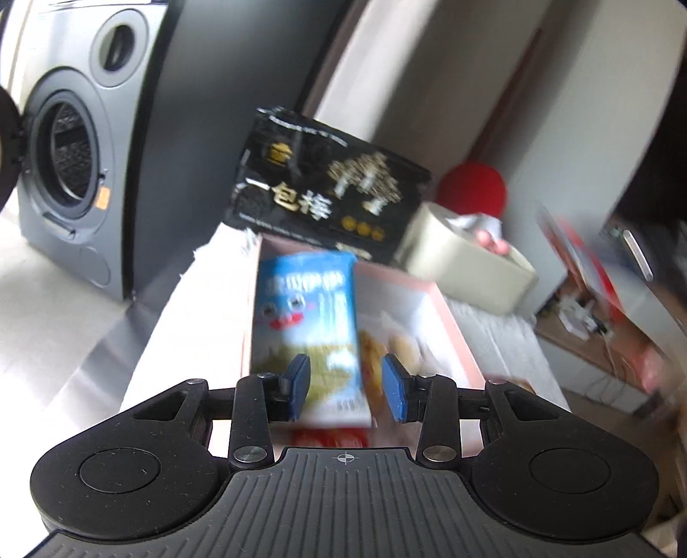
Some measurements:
Give me the range from the camera to pixel (x=133, y=145).
Answer: 53.9 cm.
camera-to-pixel (x=588, y=152) minus camera-to-pixel (x=448, y=365)?
Answer: 51.6 cm farther.
Distance from pixel (x=585, y=161) to pixel (x=353, y=49)?
Answer: The distance is about 94.9 cm.
Which of these is closer to the viewer: pixel (x=173, y=376) or pixel (x=490, y=39)?
Answer: Pretty sure it's pixel (x=173, y=376).
Estimate the camera's range to pixel (x=353, y=49).
Answer: It's roughly 38.0 cm from the lens.
If you measured straight from pixel (x=490, y=39) to pixel (x=133, y=145) with a ruler, what would you get?
Answer: 90.7 cm
How far does pixel (x=585, y=161) lie from the point of view of this shot?
Answer: I'd say 82.7 cm.
